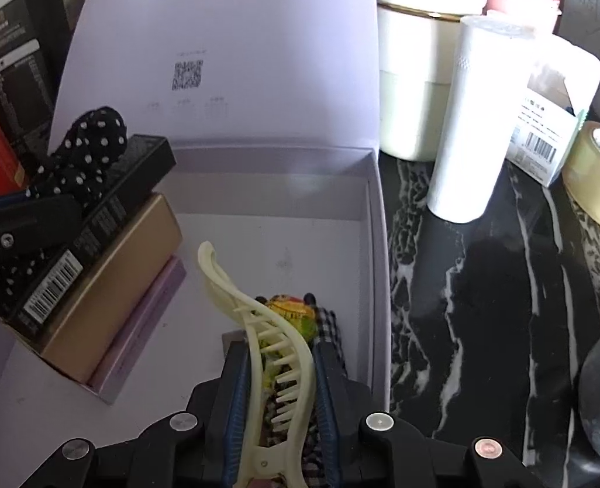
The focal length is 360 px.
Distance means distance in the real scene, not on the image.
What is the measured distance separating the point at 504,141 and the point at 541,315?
106 mm

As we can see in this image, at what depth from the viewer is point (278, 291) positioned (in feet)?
0.643

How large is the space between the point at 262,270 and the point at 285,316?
0.214 ft

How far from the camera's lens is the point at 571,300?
0.184 metres

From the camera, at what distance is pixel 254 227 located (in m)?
0.227

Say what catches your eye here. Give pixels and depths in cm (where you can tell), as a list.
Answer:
- cream jar (411,51): 19.5 cm
- gold box (113,289): 15.3 cm
- white cylinder (471,122): 17.7 cm
- lilac box (148,314): 17.7 cm
- white box (376,268)
- black marble table (493,296): 19.1 cm

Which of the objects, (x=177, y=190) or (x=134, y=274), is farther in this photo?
(x=177, y=190)

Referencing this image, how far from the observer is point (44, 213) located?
112 millimetres

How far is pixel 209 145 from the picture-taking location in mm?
195

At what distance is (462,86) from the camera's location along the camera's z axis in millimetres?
166

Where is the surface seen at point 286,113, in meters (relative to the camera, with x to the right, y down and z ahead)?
(-0.007, -0.071, 0.188)

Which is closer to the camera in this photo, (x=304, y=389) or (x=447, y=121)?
(x=304, y=389)

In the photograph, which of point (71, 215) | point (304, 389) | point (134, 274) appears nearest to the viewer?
point (304, 389)

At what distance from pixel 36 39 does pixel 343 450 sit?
12.16 inches

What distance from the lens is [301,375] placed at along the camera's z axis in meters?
0.107

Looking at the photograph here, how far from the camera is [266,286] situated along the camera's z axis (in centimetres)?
19.9

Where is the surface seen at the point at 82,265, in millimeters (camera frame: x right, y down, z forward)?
(-95, 9, 136)

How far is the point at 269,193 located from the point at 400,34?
131 millimetres
